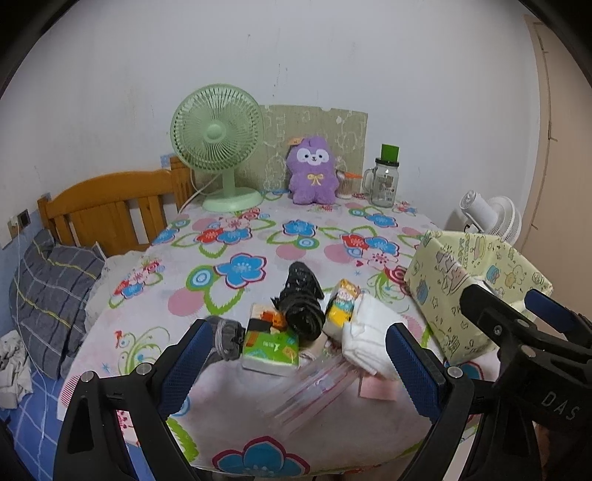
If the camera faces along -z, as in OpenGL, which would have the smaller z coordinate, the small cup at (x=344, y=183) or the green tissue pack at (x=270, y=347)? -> the small cup
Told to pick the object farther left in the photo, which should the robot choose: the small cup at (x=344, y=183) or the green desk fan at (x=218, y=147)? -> the green desk fan
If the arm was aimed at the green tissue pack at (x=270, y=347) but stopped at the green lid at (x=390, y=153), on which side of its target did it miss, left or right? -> right
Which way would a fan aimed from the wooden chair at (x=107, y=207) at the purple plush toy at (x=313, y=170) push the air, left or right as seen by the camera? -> right
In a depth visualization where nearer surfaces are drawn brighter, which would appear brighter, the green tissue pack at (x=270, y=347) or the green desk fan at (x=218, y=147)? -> the green tissue pack
